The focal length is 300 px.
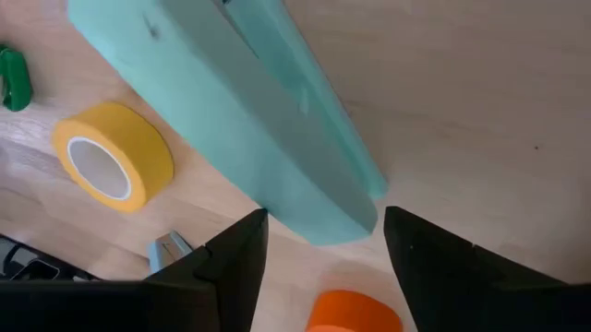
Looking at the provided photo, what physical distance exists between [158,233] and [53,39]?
6.23 inches

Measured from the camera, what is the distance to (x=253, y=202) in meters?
0.179

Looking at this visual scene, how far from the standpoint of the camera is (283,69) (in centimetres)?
11.7

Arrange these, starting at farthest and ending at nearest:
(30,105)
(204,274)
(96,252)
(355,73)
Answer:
(96,252), (30,105), (355,73), (204,274)

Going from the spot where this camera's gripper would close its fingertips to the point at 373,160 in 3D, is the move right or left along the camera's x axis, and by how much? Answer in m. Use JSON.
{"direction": "right", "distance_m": 0.023}

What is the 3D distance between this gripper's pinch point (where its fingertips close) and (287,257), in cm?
10.3

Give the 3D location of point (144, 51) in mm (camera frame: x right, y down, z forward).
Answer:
(-38, -29, 74)

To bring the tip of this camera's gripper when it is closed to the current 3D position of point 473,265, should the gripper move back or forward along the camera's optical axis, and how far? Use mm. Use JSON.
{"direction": "back", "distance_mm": 47}

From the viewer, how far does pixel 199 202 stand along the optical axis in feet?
0.663

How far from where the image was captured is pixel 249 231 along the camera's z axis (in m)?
0.082

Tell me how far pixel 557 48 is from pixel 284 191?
91 millimetres

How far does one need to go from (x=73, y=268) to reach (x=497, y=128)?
44.4cm

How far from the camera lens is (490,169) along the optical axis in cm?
11.3

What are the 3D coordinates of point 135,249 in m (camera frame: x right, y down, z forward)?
(-0.160, 0.083, 0.293)

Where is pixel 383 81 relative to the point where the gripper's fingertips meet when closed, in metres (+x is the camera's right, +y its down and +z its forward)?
(0.022, -0.050, 0.000)

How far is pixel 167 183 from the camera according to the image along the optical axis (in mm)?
185

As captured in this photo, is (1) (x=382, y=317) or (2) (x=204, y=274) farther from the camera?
(1) (x=382, y=317)

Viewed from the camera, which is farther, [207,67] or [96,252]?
[96,252]

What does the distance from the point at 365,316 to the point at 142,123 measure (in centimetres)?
17.0

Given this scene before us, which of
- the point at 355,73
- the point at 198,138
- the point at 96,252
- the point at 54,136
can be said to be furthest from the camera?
the point at 96,252

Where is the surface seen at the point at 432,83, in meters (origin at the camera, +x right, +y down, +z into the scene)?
(0.048, -0.029, 0.103)

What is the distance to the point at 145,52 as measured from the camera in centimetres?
7.4

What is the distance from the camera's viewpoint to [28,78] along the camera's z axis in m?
0.187

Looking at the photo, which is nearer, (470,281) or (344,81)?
(470,281)

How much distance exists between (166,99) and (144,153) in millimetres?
92

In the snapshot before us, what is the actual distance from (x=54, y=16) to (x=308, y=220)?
0.552ft

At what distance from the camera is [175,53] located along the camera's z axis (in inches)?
2.83
